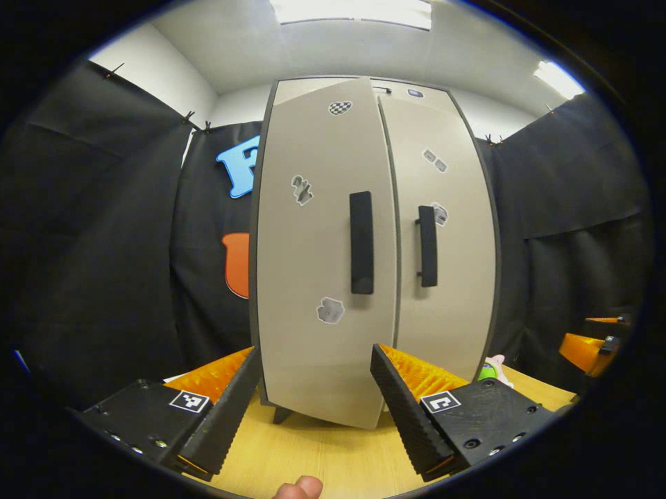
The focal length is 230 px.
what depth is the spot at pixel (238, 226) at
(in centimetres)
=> 87.4
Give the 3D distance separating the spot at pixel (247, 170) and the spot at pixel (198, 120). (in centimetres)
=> 52.0
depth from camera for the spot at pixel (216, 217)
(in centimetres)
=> 86.0
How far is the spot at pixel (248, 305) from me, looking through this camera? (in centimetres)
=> 81.8
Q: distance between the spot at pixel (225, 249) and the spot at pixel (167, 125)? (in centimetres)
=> 74.1
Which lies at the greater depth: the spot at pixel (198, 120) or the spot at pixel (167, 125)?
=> spot at pixel (198, 120)
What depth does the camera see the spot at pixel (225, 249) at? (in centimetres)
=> 84.9
